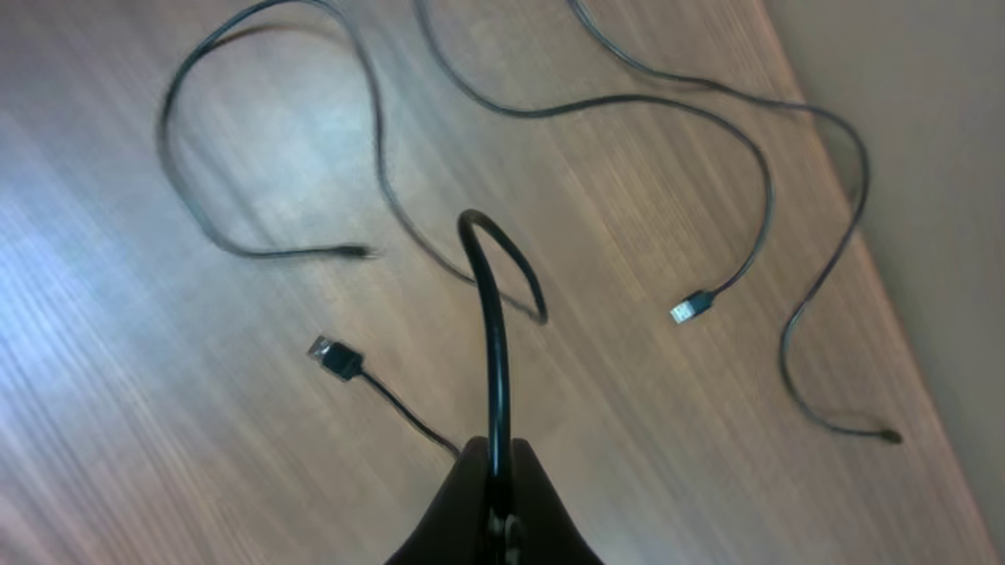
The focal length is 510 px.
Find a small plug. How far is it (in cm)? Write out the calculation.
Pixel: (696, 303)
Edge pixels: (674, 318), (712, 293)
Apparent size = √((712 − 674)² + (318 − 293)²) = 45 px
True size ≈ 3.4 cm
Distance from the camera = focal length × true size / apparent size = 510 × 3.4 / 45 = 38.5 cm
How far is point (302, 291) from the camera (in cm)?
32.4
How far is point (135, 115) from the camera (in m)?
0.30
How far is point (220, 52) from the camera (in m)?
0.31
